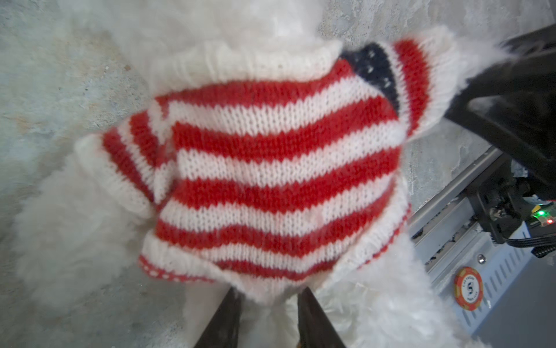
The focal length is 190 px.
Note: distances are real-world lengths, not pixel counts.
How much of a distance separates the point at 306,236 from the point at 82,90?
165mm

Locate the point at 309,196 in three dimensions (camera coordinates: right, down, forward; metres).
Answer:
(0.015, 0.004, 0.071)

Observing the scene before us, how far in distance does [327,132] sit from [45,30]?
0.618 feet

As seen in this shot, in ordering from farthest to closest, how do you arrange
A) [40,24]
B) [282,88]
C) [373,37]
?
[373,37]
[40,24]
[282,88]

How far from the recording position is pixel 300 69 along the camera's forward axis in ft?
0.21

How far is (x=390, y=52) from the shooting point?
77mm

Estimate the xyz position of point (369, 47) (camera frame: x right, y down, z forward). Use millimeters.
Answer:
(40, -51, 76)

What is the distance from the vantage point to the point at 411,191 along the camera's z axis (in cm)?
20.4

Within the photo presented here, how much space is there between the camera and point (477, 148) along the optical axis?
239 millimetres

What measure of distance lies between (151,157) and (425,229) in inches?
9.97

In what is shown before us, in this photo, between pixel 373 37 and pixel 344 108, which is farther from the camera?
pixel 373 37

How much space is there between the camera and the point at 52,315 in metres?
0.12

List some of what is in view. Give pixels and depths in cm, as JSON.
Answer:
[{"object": "hem", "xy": [186, 268], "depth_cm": 7.3}]

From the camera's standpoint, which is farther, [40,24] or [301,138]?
[40,24]

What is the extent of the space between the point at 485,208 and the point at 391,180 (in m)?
0.24

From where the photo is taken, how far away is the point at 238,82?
6.3cm

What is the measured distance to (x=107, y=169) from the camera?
81 mm

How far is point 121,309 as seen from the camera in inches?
4.91
